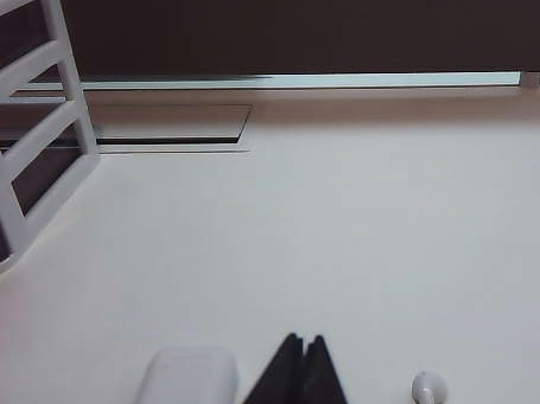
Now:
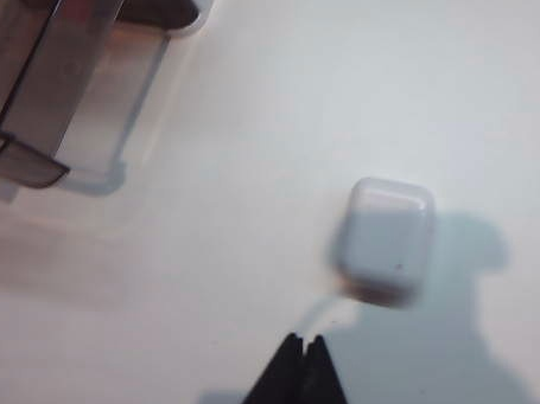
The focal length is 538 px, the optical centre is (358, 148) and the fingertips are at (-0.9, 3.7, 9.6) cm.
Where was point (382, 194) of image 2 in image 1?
[179, 354]
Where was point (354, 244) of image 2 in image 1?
[145, 403]
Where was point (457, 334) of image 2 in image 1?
out of view
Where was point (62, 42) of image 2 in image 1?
out of view
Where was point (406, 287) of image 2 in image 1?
out of view
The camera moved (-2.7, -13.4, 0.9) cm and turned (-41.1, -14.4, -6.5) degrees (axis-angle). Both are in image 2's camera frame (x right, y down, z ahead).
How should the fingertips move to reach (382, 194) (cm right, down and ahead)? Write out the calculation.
In image 1: (179, 354)
Lens distortion: small
Without the rotation = (179, 354) rotated by (41.1, 14.4, 6.5) degrees = (326, -64)
Disparity in y = -64 − 194 = -258 px
Pixels from centre = -64 − 148 = -212 px
Depth = (focal length × move down − pixels from centre × move ahead) ÷ disparity = (538 × (-13.4) − (-212) × 0.9) ÷ (-258) = (-7209.2 − (-190.8)) ÷ (-258) = -7018.4 ÷ (-258) = 27.2 cm
Right of the camera = (x − centre x) × depth ÷ focal length = (382 − 358) × 27.2 ÷ 538 = 1.2 cm
Down from the camera = (y − centre y) × depth ÷ focal length = (194 − 148) × 27.2 ÷ 538 = 2.3 cm
Offset = (right, down, depth) − fingertips = (1.2, 2.3, 27.2) − (-0.9, 3.7, 9.6) = (2.1, -1.4, 17.6) cm
If I closed now, would that point be between the fingertips? no
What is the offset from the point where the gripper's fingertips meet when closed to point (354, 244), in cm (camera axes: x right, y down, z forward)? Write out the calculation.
In image 1: (145, 403)
Lens distortion: small
Without the rotation = (145, 403) rotated by (41.1, 14.4, 6.5) degrees = (298, -23)
Disparity in y = -23 − 244 = -267 px
Pixels from centre = -23 − 148 = -171 px
Depth = (focal length × move down − pixels from centre × move ahead) ÷ disparity = (538 × (-13.4) − (-171) × 0.9) ÷ (-267) = (-7209.2 − (-153.9)) ÷ (-267) = -7055.3 ÷ (-267) = 26.4 cm
Right of the camera = (x − centre x) × depth ÷ focal length = (354 − 358) × 26.4 ÷ 538 = -0.2 cm
Down from the camera = (y − centre y) × depth ÷ focal length = (244 − 148) × 26.4 ÷ 538 = 4.7 cm
Offset = (right, down, depth) − fingertips = (-0.2, 4.7, 26.4) − (-0.9, 3.7, 9.6) = (0.7, 1.0, 16.8) cm
If I closed now, would that point be between the fingertips? no
